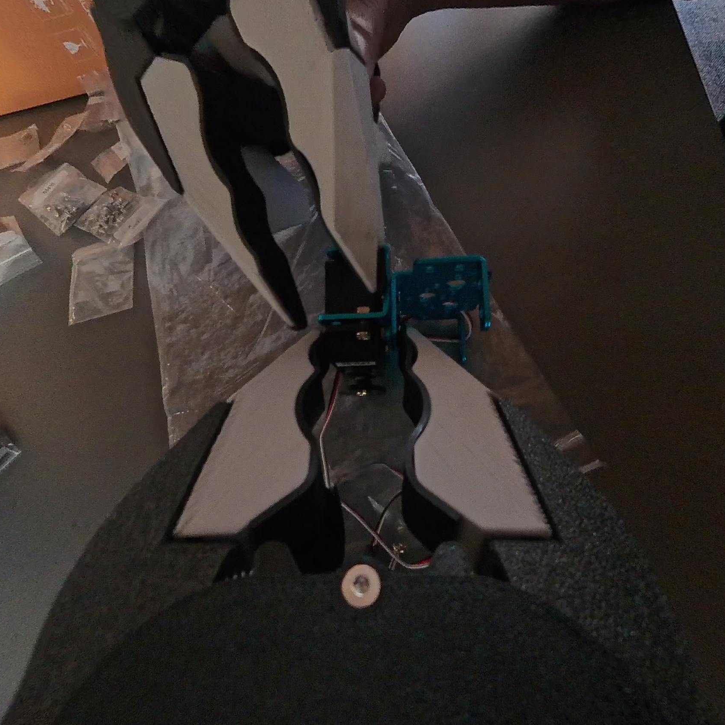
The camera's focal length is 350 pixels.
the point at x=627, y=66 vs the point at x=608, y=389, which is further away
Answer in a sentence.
I'd go with the point at x=627, y=66.
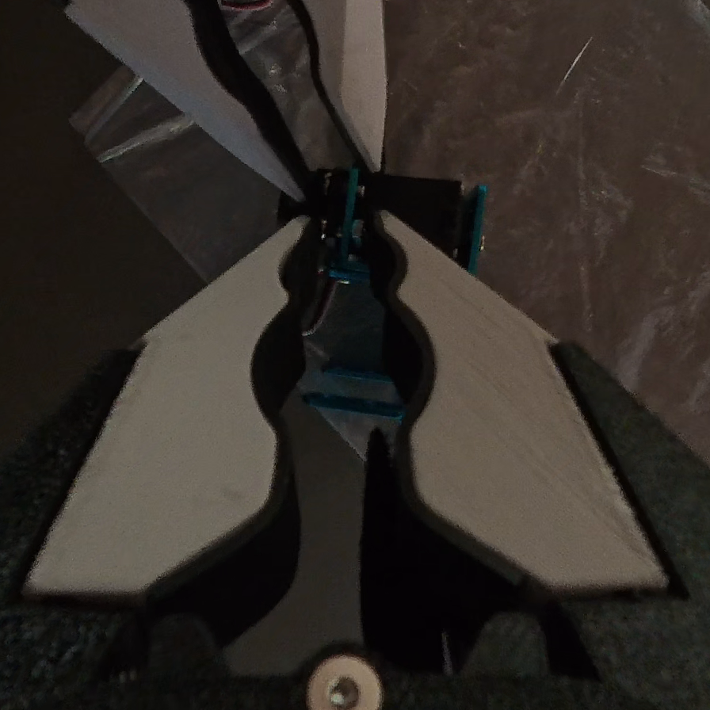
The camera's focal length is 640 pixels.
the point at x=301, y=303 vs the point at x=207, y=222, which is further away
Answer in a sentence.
I'd go with the point at x=207, y=222.
